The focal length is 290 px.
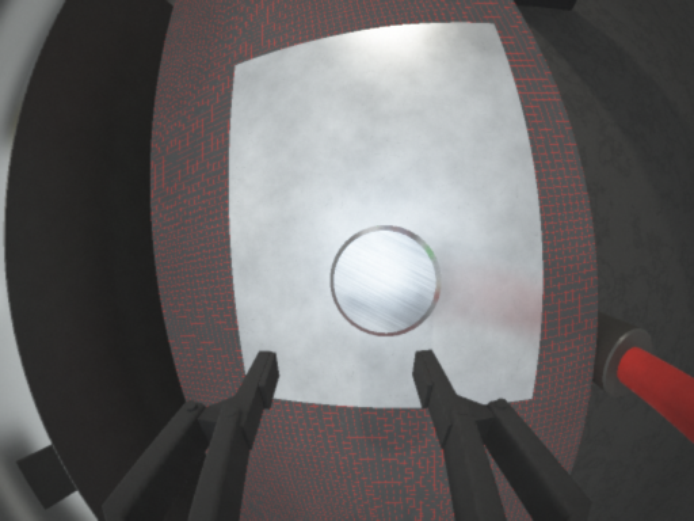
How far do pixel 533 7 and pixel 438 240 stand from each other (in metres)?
1.439

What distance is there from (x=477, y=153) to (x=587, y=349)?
257mm

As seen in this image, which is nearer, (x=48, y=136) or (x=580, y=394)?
(x=580, y=394)

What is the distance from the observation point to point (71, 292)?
1.064 ft

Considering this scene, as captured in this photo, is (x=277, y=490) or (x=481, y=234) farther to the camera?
(x=277, y=490)

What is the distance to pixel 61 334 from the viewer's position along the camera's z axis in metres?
0.291

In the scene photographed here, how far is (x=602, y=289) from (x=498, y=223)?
977mm

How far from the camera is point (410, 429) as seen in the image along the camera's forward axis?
0.293 metres

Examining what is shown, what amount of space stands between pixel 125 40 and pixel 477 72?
76.0 centimetres

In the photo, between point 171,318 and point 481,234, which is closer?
point 481,234

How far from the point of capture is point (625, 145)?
709mm

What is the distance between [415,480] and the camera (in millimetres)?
294

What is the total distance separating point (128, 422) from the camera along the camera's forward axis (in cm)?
37.4

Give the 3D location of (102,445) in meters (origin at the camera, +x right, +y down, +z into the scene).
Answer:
(-0.434, 0.328, 0.300)

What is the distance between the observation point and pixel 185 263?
35.4 cm

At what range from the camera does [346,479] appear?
31.6cm

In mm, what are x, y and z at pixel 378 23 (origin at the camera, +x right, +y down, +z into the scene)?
(40, -298, 275)
